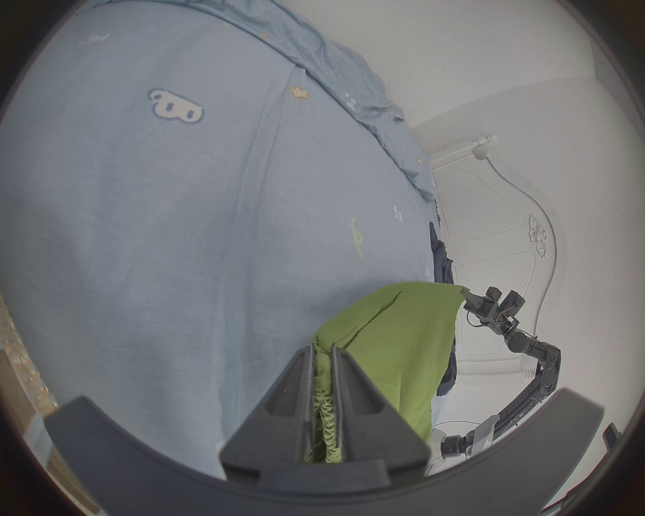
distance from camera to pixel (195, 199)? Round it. 9 cm
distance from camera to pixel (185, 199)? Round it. 9 cm
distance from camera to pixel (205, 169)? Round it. 10 cm
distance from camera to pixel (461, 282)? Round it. 80 cm
